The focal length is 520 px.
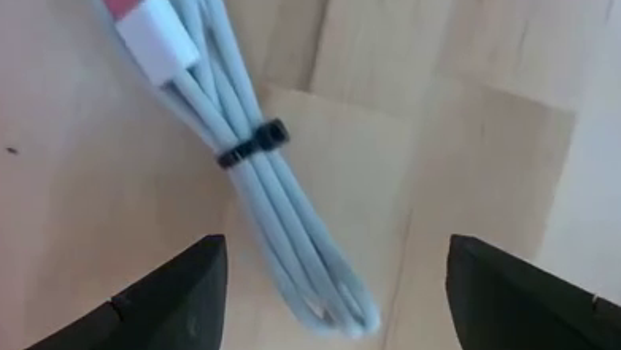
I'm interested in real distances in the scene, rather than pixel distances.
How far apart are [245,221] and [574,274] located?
96 mm

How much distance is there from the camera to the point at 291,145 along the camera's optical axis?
0.136 meters

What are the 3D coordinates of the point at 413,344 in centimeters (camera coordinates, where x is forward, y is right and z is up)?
(14.7, 2.9, -4.8)

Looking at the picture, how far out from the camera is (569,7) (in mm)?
141

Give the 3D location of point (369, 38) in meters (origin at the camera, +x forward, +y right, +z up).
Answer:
(0.135, 0.015, 0.035)

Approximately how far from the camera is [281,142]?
126 millimetres

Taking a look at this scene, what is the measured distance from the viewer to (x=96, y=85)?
12.9 centimetres

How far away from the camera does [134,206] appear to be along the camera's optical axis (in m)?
0.133

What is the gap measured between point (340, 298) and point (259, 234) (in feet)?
0.082

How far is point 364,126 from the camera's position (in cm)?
13.8

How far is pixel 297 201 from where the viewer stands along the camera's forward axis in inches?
5.00

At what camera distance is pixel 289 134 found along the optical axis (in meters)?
0.136

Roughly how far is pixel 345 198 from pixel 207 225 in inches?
1.47

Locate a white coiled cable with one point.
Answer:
(216, 129)

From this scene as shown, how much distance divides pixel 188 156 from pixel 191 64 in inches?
1.01
